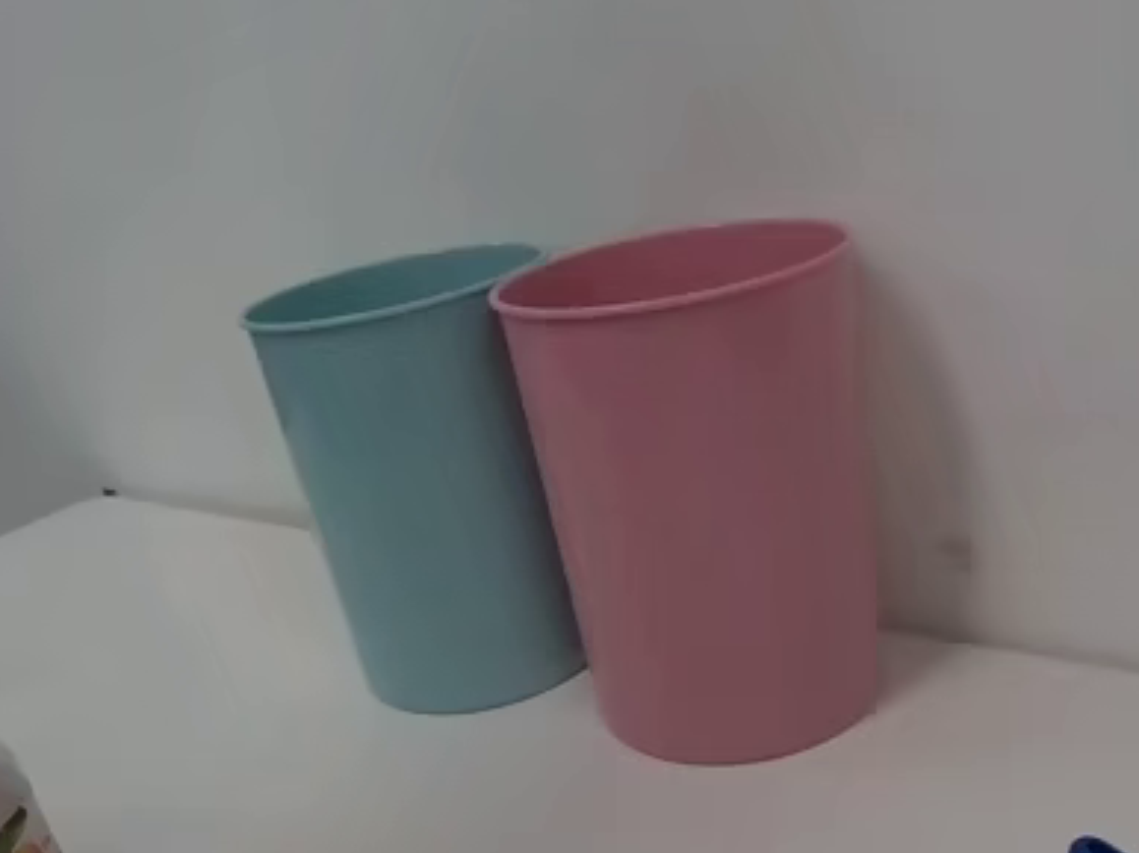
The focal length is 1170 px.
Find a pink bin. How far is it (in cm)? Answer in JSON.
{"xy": [700, 494], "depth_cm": 48.9}
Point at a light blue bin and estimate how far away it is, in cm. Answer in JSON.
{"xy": [420, 482], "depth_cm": 57.9}
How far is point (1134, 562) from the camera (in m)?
0.54
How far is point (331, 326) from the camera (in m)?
0.54
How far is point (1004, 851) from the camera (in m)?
0.46
